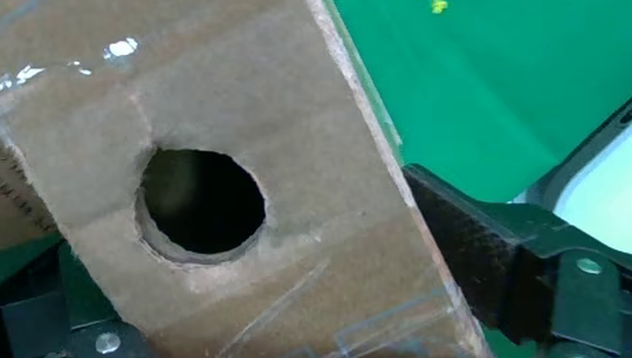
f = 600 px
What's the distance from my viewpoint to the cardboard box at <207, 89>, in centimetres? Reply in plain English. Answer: The camera is separated from the cardboard box at <207, 89> by 8.4 centimetres.
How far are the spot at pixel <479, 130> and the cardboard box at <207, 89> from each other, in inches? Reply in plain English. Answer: As the crow flies, the spot at pixel <479, 130> to the cardboard box at <207, 89> is 11.7 inches.
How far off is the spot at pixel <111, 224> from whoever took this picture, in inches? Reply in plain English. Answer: The camera is separated from the spot at pixel <111, 224> by 3.6 inches.
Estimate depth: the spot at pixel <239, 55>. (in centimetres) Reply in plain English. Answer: The spot at pixel <239, 55> is at a depth of 8.3 centimetres.
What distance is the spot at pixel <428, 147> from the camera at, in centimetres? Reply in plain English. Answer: In this image, the depth of the spot at pixel <428, 147> is roughly 35.8 centimetres.
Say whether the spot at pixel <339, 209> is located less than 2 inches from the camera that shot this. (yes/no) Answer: No
